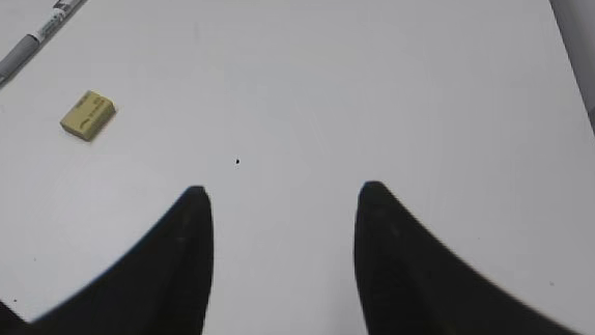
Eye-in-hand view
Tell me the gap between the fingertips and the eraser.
10.6 inches

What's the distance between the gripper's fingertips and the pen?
13.4 inches

